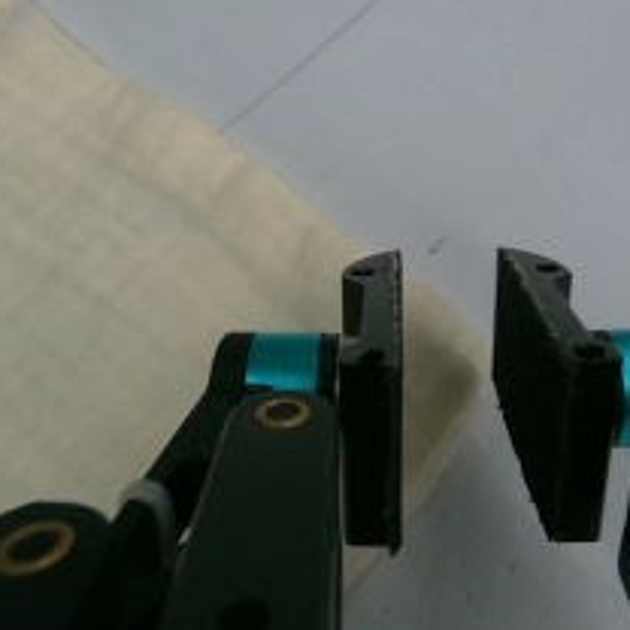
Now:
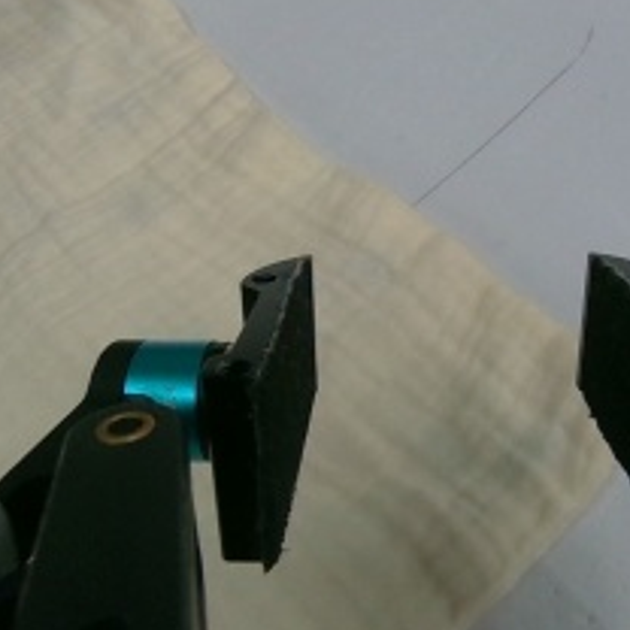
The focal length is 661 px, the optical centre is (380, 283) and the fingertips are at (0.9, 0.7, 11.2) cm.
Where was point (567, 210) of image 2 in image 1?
[415, 132]
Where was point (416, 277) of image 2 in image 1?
[219, 218]
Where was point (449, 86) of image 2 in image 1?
out of view
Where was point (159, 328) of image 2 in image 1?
out of view
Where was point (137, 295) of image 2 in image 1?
out of view
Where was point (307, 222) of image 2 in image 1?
[82, 152]
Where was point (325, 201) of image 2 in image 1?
[107, 125]
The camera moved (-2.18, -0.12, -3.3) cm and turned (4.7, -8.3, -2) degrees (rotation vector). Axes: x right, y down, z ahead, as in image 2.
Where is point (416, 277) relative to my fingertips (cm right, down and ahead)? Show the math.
Same point in image 1: (219, 218)
Lens distortion: small
With the camera's turn undone = (219, 218) rotated by (-4.7, 8.3, 2) degrees = (320, 270)
Disparity in x = 320 − 416 = -96 px
Pixels from centre = 320 − 380 = -60 px
Depth = (focal length × move right − pixels from centre × move ahead) ÷ disparity = (661 × (-2.18) − (-60) × (-3.3)) ÷ (-96) = (-1440.98 − 198) ÷ (-96) = -1638.98 ÷ (-96) = 17.1 cm
Right of the camera = (x − centre x) × depth ÷ focal length = (416 − 380) × 17.1 ÷ 661 = 0.9 cm
Down from the camera = (y − centre y) × depth ÷ focal length = (277 − 283) × 17.1 ÷ 661 = -0.2 cm
Offset = (right, down, depth) − fingertips = (0.9, -0.2, 17.1) − (0.9, 0.7, 11.2) = (0.0, -0.9, 5.9) cm
If I closed now, would that point be between the fingertips? no
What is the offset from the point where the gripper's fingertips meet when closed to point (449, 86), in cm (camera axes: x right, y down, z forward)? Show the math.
Same point in image 1: out of view, so can't triangulate
Depth ≈ 20.6 cm
Right of the camera = (x − centre x) × depth ÷ focal length = (449 − 380) × 20.6 ÷ 661 = 2.2 cm
Down from the camera = (y − centre y) × depth ÷ focal length = (86 − 283) × 20.6 ÷ 661 = -6.1 cm
Offset = (right, down, depth) − fingertips = (2.2, -6.1, 20.6) − (0.9, 0.7, 11.2) = (1.3, -6.8, 9.4) cm
If I closed now, would that point be between the fingertips? no
